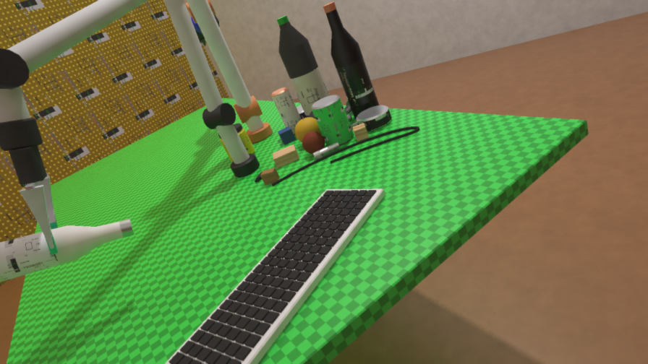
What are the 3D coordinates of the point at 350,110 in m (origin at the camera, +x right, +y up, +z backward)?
(0.075, 0.205, -1.179)

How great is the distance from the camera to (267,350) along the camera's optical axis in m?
0.510

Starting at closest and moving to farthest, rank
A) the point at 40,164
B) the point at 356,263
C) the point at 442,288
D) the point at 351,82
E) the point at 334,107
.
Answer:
1. the point at 356,263
2. the point at 40,164
3. the point at 334,107
4. the point at 351,82
5. the point at 442,288

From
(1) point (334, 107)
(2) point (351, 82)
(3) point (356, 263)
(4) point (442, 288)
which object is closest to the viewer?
(3) point (356, 263)

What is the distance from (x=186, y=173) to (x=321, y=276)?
33.34 inches

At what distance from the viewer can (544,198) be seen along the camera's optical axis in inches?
59.26

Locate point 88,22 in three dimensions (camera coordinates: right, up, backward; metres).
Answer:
(-0.416, 0.282, -0.731)

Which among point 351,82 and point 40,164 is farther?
point 351,82

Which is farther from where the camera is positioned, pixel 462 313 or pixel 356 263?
pixel 462 313

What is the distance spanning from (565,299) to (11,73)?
1310 mm

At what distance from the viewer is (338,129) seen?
99.6 cm

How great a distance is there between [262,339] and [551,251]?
3.584 ft

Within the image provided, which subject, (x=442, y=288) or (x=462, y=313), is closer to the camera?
(x=462, y=313)

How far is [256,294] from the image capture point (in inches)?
23.54

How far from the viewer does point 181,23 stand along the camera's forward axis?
957 mm

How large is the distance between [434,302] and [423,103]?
1805 mm

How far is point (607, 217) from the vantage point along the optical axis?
1.312m

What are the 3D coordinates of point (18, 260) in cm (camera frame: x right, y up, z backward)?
(-46.9, -12.0, -63.5)

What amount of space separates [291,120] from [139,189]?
22.30 inches

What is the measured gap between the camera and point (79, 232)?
2.231ft

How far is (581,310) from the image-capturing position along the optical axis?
1072 mm

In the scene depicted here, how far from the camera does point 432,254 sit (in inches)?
21.99

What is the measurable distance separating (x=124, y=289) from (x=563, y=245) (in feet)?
4.023
